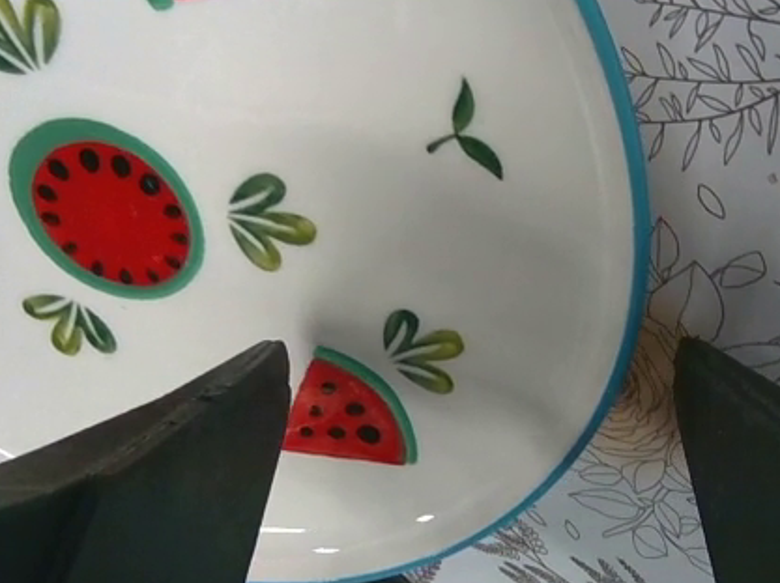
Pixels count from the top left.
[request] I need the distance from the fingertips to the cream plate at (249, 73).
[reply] 7.0 cm.
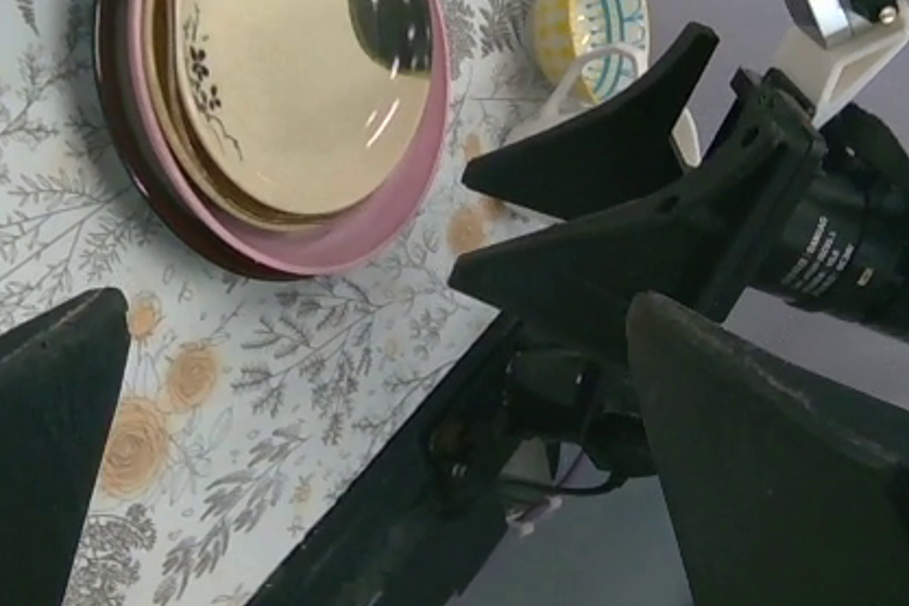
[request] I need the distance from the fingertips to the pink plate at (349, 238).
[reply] 26.4 cm.
